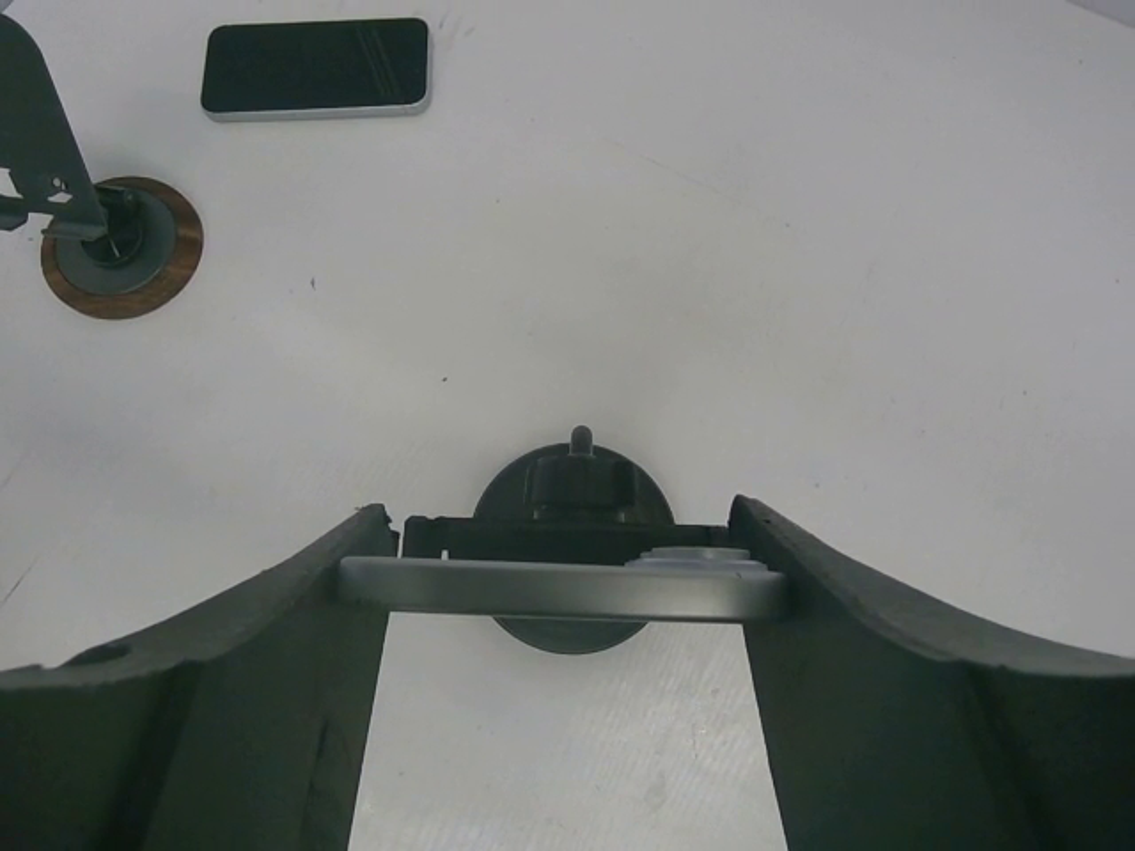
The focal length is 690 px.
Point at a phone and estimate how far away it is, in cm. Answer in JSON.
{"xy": [321, 70], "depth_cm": 44.5}
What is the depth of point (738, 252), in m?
0.428
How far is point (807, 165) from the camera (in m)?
0.444
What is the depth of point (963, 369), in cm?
41.1
